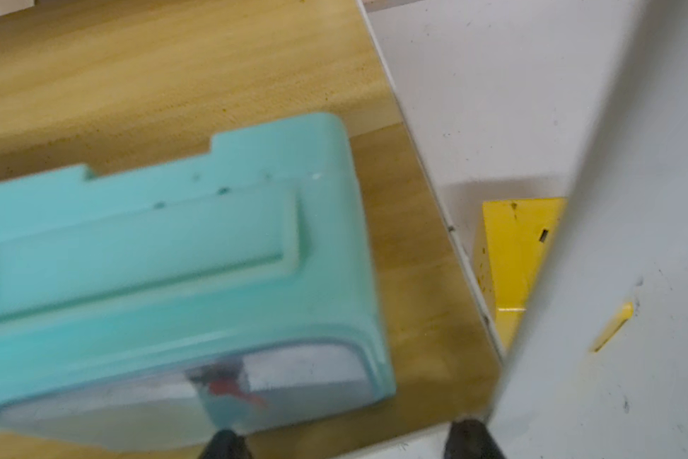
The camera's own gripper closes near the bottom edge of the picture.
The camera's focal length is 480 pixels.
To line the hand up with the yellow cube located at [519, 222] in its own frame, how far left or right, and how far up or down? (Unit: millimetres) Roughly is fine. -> 88 mm to the right and 34 mm down
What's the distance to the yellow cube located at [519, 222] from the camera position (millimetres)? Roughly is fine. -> 238 mm
